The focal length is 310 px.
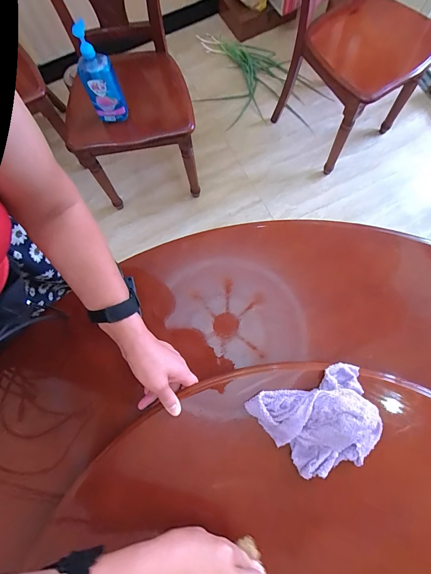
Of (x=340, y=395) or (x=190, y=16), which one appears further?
(x=190, y=16)

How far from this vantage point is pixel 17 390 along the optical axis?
61.7cm

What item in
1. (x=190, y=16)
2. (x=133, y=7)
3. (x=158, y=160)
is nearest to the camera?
(x=133, y=7)

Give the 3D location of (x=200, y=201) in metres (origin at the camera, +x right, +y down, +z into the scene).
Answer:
(-0.071, -0.409, 1.466)

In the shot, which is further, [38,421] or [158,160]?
[158,160]

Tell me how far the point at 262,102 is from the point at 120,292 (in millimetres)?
1488

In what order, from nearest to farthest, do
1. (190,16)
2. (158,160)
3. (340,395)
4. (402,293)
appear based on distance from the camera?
(340,395) → (402,293) → (158,160) → (190,16)

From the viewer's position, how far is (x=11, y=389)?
61.1cm

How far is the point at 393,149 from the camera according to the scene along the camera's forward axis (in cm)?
147.4

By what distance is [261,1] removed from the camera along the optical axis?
1.452 meters

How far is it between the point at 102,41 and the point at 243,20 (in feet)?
2.734

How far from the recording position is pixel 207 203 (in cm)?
147.3

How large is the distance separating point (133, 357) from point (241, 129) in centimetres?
145.6

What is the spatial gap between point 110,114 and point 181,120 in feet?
1.086

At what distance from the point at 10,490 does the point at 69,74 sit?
1.653 metres

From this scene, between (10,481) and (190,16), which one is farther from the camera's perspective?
(190,16)

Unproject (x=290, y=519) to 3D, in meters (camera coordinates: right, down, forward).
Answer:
(0.105, 0.326, 0.431)

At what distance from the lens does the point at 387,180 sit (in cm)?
138.2

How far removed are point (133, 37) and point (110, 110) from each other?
0.334 meters

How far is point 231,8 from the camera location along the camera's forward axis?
4.987 feet

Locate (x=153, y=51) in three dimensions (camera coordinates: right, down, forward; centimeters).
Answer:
(-22.4, -85.3, 111.4)

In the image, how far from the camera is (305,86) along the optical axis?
1.549 meters

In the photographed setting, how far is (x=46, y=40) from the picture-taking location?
1.397 metres
